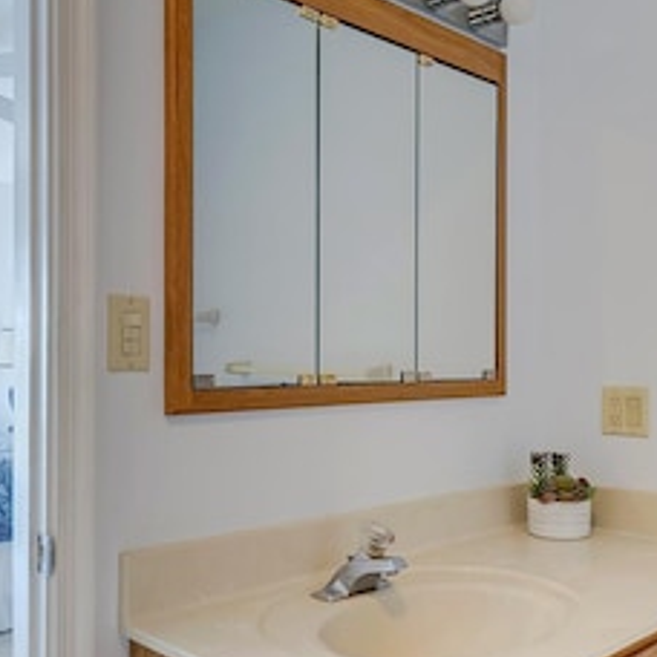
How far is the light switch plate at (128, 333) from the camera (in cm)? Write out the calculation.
Edges: (129, 294), (128, 372)
True size ≈ 11.5 cm
Apparent size = sqrt((129 - 128)^2 + (372 - 294)^2) = 78 px
Focal length ≈ 780 px
Depth = focal length * true size / apparent size = 780 * 11.5 / 78 = 115.0 cm
